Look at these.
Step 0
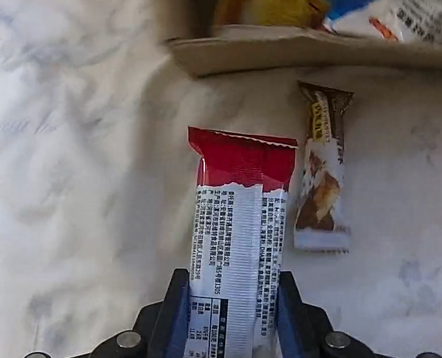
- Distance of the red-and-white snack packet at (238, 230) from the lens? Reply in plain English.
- Along the camera's viewing axis, the red-and-white snack packet at (238, 230) is 10.9 cm out.
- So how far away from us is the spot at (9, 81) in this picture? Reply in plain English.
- The range from the camera to the spot at (9, 81) is 18.1 cm.
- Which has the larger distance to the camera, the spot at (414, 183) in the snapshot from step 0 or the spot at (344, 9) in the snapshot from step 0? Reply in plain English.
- Between the spot at (414, 183) in the snapshot from step 0 and the spot at (344, 9) in the snapshot from step 0, the greater distance from the camera belongs to the spot at (414, 183) in the snapshot from step 0.
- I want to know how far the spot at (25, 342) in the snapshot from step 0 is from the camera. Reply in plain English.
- The spot at (25, 342) in the snapshot from step 0 appears at a camera distance of 14.4 cm.
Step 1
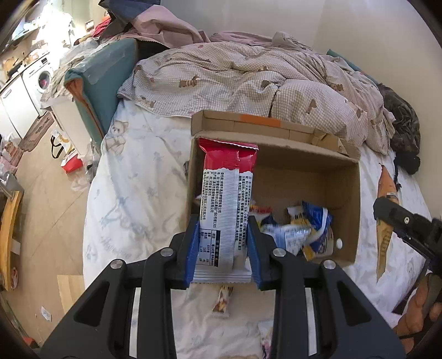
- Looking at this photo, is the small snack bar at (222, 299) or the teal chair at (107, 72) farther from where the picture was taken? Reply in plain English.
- Comparing the teal chair at (107, 72) and the small snack bar at (222, 299), the more distant object is the teal chair.
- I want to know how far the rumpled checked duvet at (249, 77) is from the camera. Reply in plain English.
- The picture puts the rumpled checked duvet at (249, 77) at a depth of 49.6 cm.
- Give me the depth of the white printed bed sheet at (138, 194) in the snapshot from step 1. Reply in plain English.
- Relative to the camera, the white printed bed sheet at (138, 194) in the snapshot from step 1 sits at a depth of 31.8 cm.
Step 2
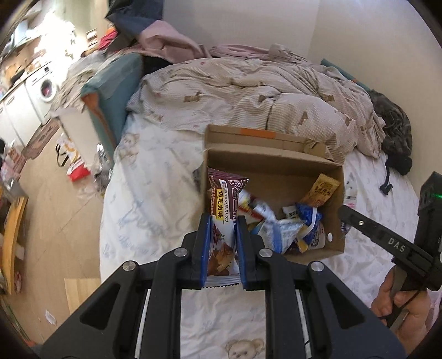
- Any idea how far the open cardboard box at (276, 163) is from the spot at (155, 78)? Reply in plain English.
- As the crow flies, the open cardboard box at (276, 163) to the spot at (155, 78) is 64.2 cm.
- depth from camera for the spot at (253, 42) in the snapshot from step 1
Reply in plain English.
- The picture puts the spot at (253, 42) in the snapshot from step 1 at a depth of 101.7 cm.
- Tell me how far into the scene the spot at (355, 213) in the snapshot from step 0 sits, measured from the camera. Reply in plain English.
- The estimated depth of the spot at (355, 213) in the snapshot from step 0 from the camera is 15.3 cm.
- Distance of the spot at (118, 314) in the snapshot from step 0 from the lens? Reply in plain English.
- The camera depth at the spot at (118, 314) in the snapshot from step 0 is 14.6 cm.
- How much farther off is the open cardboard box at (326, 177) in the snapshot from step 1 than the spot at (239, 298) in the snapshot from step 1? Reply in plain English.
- The extra depth of the open cardboard box at (326, 177) in the snapshot from step 1 over the spot at (239, 298) in the snapshot from step 1 is 8.8 cm.
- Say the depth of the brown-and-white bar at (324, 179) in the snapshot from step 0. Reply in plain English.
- Relative to the camera, the brown-and-white bar at (324, 179) in the snapshot from step 0 sits at a depth of 14.9 cm.
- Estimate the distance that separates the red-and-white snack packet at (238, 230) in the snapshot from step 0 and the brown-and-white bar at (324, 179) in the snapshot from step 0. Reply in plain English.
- The real-world distance between the red-and-white snack packet at (238, 230) in the snapshot from step 0 and the brown-and-white bar at (324, 179) in the snapshot from step 0 is approximately 6.3 cm.
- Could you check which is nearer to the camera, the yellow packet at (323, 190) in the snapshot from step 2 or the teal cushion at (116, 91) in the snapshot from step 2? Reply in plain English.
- When the yellow packet at (323, 190) in the snapshot from step 2 and the teal cushion at (116, 91) in the snapshot from step 2 are compared by distance to the camera, the closer is the yellow packet.
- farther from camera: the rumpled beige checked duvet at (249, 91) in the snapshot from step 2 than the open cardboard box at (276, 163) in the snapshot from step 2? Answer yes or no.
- Yes.
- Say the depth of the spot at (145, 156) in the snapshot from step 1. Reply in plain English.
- The spot at (145, 156) in the snapshot from step 1 lies at roughly 37.3 cm from the camera.
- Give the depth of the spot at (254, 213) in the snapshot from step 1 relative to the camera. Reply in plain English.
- The range from the camera to the spot at (254, 213) in the snapshot from step 1 is 21.0 cm.
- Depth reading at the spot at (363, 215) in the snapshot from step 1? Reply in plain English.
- The camera depth at the spot at (363, 215) in the snapshot from step 1 is 32.1 cm.
